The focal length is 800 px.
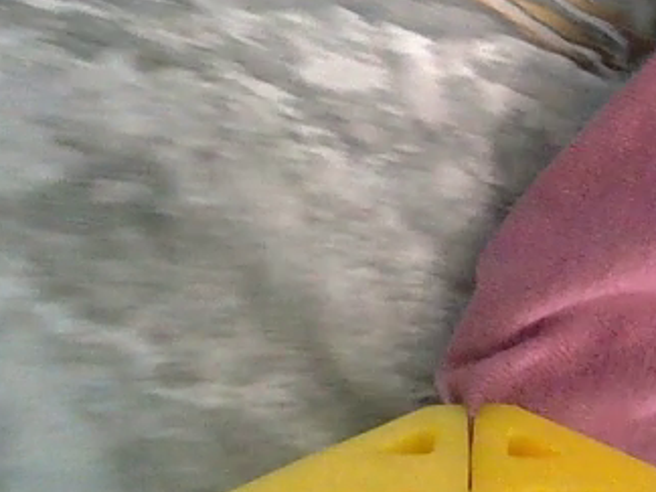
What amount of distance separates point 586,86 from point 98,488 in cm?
7.5

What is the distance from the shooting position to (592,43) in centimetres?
10.0

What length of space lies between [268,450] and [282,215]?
27 mm

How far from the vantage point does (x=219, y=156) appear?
9.0 cm

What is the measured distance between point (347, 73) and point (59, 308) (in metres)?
0.040

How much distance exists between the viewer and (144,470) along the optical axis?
9.2 cm

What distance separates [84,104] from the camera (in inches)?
3.37

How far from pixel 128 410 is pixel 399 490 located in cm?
3.2

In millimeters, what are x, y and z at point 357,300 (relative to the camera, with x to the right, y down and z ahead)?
(4, 6, 96)

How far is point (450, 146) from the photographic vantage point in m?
0.097

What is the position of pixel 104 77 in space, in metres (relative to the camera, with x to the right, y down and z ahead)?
(-0.023, -0.018, 0.086)

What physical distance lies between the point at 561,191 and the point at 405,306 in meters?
0.024

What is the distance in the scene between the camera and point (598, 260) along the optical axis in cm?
9.0

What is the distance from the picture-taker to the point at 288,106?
91 mm

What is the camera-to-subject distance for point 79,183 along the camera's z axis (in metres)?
0.087

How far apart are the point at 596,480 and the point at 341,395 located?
0.034 metres

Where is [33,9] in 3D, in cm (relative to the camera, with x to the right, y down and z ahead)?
(-2.9, -2.4, 8.3)

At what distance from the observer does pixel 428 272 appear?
0.098 m
